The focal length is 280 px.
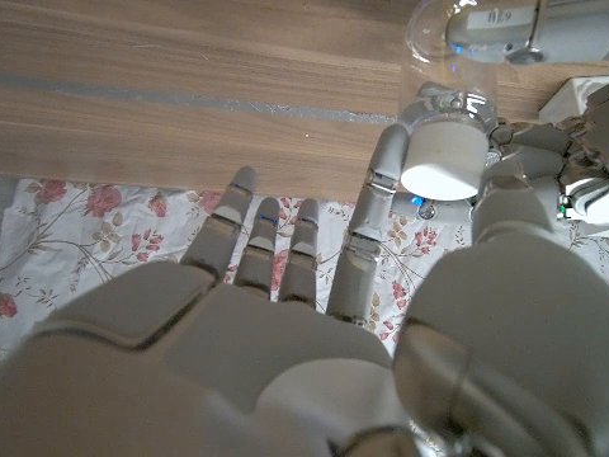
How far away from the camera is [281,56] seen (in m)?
0.29

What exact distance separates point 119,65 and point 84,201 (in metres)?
0.35

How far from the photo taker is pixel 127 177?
0.54m

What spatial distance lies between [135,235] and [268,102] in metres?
0.38

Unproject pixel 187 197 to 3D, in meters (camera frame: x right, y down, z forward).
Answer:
(-0.234, -0.057, 0.593)

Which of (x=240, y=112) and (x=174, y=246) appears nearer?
(x=240, y=112)

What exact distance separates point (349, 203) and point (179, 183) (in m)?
0.34

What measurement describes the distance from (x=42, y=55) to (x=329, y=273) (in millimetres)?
479

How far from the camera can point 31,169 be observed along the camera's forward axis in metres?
0.52

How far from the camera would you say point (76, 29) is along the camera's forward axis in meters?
0.28

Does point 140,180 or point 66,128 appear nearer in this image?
point 66,128

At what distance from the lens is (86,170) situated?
1.708ft

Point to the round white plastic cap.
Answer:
(442, 158)

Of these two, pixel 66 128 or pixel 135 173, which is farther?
pixel 135 173

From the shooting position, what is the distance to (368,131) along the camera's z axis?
0.39m

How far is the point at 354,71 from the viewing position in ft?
0.98

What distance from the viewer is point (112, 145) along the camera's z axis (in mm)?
447

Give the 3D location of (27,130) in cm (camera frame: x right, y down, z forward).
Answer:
(-37.4, -12.2, 41.9)
